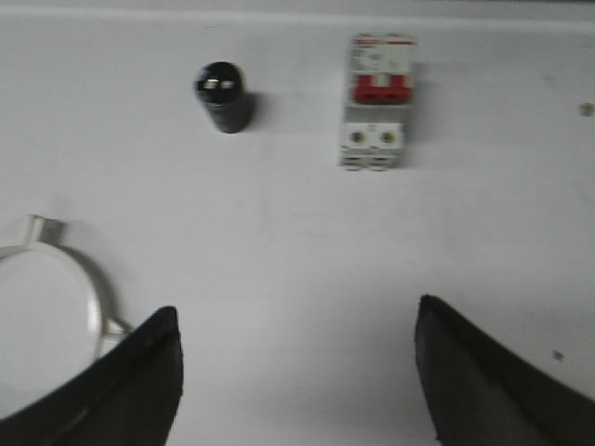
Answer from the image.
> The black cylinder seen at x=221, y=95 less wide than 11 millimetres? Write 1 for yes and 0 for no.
0
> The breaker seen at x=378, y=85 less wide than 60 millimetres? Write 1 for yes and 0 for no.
1
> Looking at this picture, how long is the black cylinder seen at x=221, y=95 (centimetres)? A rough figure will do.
5
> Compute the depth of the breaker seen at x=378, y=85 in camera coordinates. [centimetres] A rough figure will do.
25
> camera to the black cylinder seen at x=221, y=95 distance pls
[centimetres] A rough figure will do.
28
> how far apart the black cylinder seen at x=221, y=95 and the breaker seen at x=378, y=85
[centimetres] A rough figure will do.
10
